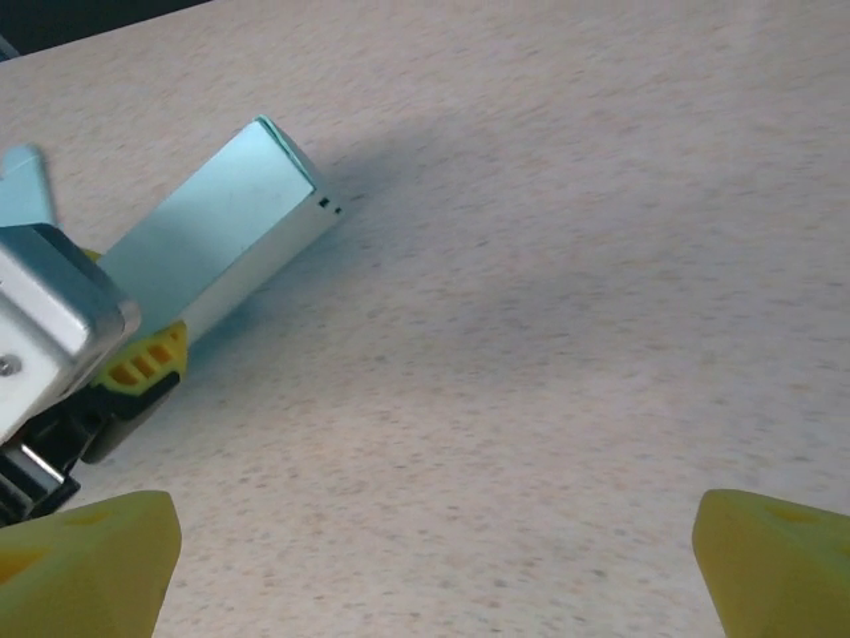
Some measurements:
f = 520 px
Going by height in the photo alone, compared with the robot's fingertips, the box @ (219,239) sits higher.
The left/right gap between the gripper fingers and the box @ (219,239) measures 9.4 centimetres to the left.
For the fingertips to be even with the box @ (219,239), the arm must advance 15.5 centimetres.
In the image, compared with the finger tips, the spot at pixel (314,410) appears higher.
